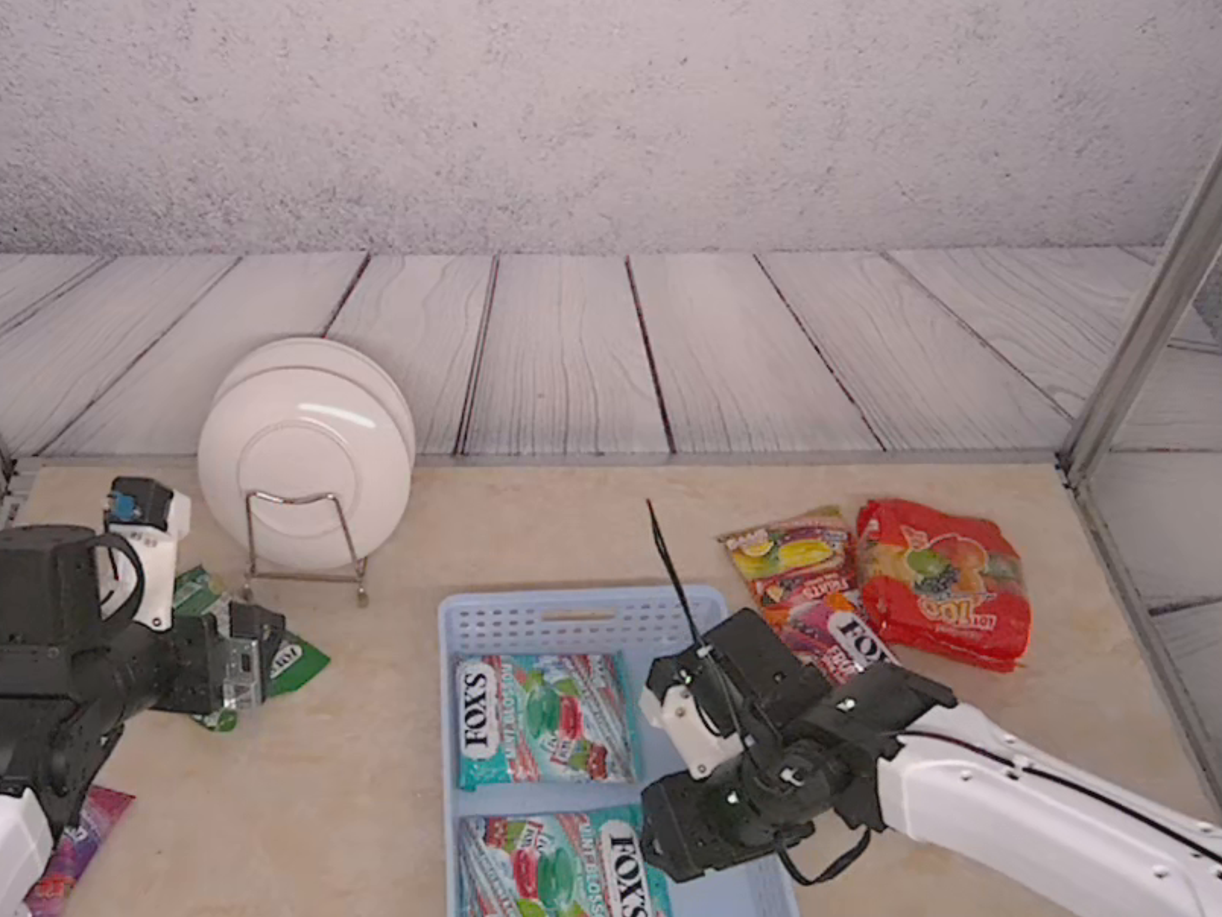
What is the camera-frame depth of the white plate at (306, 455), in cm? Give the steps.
Opposite edges: (306, 338), (306, 572)
Actual span ~ 21.9 cm
Span in pixels = 572 - 338 = 234 px
Focal length ~ 1150 px
Distance = focal length * actual span / span in pixels = 1150 * 21.9 / 234 = 107.6 cm
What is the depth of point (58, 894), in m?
0.906
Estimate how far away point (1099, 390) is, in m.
1.187
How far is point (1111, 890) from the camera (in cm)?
49.8
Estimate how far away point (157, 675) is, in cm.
69.2
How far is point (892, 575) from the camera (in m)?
1.070
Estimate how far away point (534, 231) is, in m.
1.055
